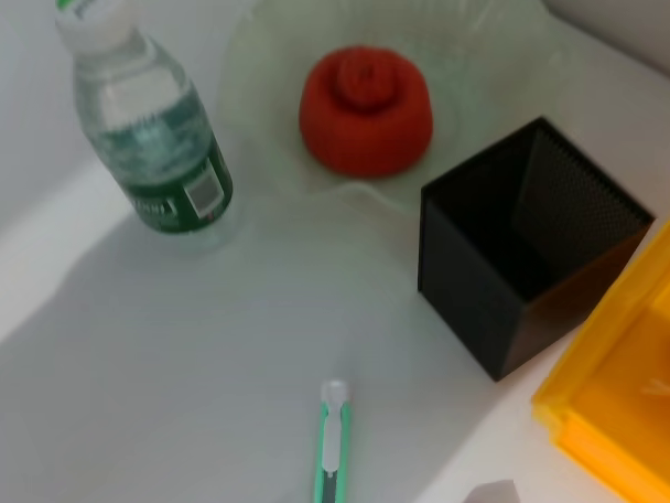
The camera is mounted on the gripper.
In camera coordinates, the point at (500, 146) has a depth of 30.7 centimeters.
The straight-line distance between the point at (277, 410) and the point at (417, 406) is 7.5 centimeters.
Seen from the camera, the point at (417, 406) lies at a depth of 35.6 centimeters.
